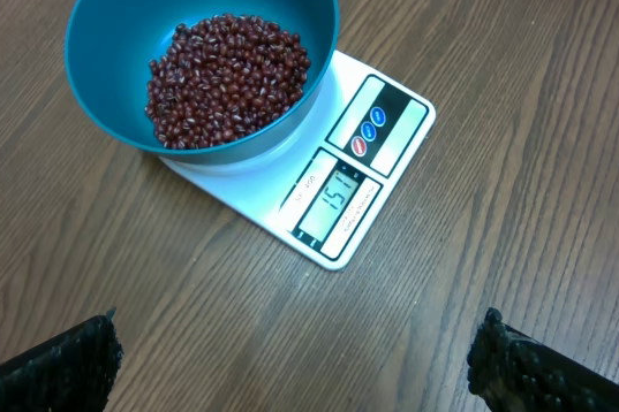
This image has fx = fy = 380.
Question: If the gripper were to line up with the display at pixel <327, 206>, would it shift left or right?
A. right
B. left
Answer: A

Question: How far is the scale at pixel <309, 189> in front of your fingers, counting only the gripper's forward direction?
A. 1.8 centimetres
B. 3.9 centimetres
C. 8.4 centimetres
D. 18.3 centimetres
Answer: D

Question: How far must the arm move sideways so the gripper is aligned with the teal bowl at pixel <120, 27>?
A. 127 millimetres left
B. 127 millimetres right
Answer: A

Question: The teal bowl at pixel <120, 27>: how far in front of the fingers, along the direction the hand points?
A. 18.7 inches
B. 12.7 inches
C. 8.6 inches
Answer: C

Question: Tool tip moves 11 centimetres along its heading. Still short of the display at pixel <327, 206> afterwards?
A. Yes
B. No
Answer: A

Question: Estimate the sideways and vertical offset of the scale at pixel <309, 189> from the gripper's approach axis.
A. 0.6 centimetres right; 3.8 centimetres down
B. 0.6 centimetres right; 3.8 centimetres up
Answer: A

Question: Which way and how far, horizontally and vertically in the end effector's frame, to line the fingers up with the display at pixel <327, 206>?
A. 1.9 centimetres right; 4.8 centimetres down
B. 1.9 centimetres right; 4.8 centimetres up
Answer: A

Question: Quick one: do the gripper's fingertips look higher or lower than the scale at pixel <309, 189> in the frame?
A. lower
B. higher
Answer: A

